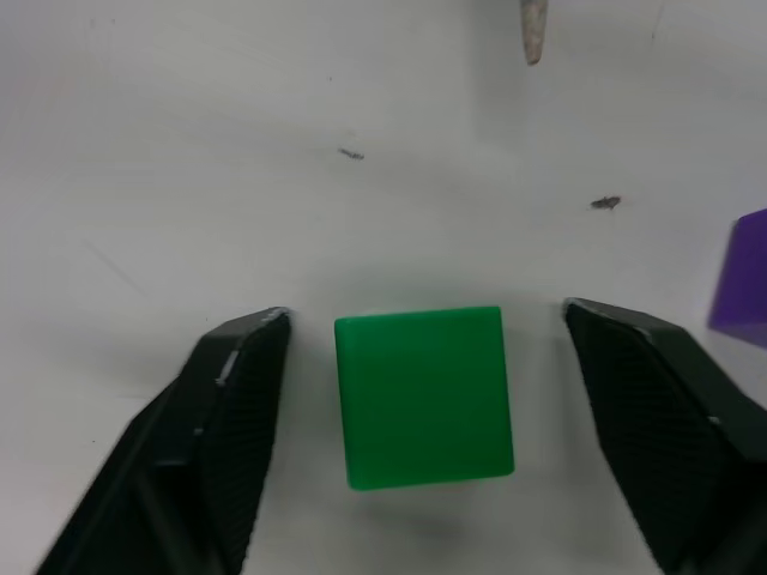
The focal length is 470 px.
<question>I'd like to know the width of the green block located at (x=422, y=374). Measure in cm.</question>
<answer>approximately 2.9 centimetres</answer>
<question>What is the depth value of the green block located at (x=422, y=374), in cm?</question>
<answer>approximately 8.3 centimetres</answer>
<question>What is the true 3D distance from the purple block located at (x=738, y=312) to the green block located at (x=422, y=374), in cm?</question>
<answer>approximately 7.3 centimetres</answer>
